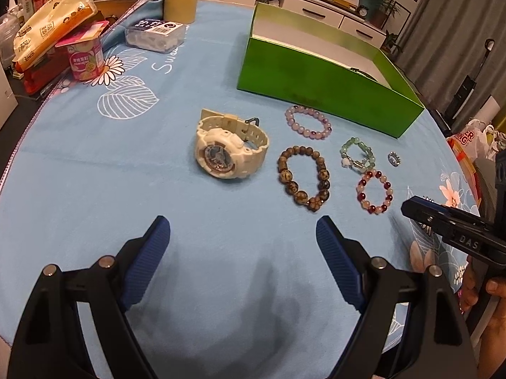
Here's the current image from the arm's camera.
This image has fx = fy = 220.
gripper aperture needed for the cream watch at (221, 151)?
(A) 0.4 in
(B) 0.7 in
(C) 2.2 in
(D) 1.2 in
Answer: C
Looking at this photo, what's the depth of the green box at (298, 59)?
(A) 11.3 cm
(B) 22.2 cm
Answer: B
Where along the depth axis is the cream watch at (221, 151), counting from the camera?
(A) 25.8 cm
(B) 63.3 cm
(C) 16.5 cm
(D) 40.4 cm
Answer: C
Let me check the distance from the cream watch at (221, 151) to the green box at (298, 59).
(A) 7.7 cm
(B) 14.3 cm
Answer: B
